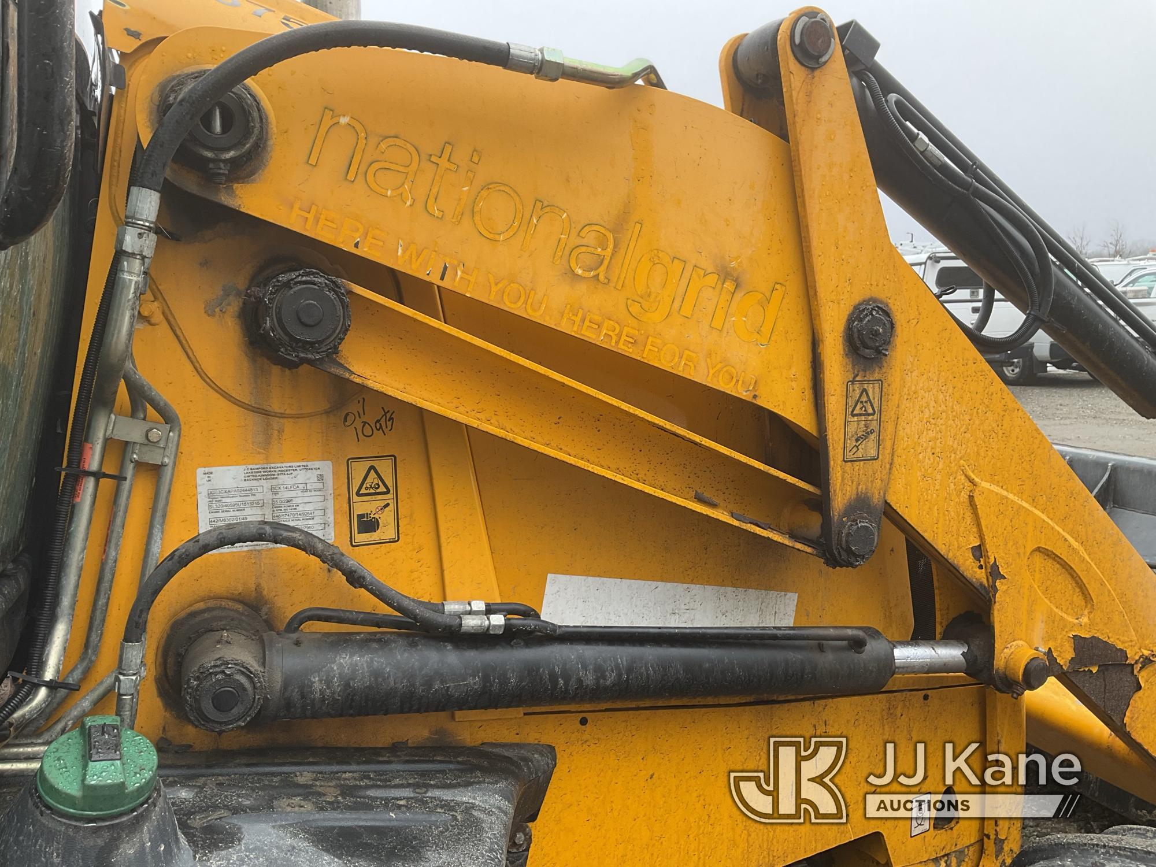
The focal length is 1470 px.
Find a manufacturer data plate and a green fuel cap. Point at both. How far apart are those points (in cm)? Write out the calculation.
Manufacturer data plate: at (267, 497), depth ≈ 168.2 cm
Green fuel cap: at (97, 770), depth ≈ 126.7 cm
Gap across the image ≈ 22.5 cm
Depth gap = 168.2 - 126.7 = 41.5 cm
Straight-line distance = √(gap across the image² + depth gap²) = √(22.5² + 41.5²) = 47.2 cm
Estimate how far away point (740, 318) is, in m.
1.779
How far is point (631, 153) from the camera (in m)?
1.718
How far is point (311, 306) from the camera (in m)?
1.601
